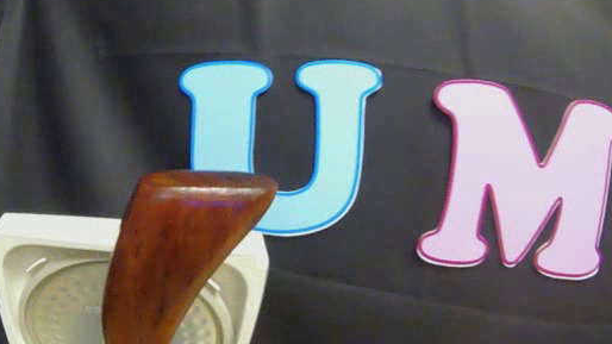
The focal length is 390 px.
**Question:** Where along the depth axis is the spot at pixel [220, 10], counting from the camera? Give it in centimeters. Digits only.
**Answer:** 63.5

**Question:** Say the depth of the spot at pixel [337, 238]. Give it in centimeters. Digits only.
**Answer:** 62.3

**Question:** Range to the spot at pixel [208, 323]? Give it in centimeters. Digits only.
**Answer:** 29.5

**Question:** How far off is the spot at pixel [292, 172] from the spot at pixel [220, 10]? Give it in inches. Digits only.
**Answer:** 13.9

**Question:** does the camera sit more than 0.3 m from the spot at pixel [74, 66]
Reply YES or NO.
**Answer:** YES

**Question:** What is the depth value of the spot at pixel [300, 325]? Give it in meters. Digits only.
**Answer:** 0.631

